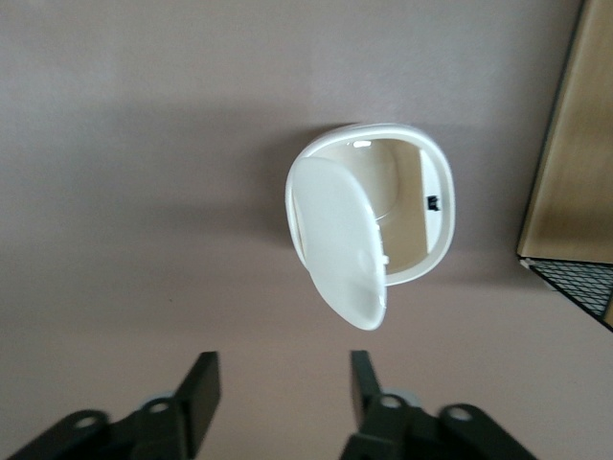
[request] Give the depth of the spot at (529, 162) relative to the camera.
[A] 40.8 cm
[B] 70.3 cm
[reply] [A] 40.8 cm
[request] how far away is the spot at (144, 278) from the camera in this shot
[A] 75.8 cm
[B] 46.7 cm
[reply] [B] 46.7 cm
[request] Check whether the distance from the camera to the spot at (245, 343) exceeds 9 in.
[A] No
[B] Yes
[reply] [B] Yes
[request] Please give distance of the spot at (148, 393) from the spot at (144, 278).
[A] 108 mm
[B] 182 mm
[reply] [B] 182 mm
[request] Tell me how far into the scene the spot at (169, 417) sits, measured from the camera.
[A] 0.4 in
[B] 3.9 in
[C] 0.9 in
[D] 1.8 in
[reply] [B] 3.9 in
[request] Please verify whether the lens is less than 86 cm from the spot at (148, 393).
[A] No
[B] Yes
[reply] [B] Yes
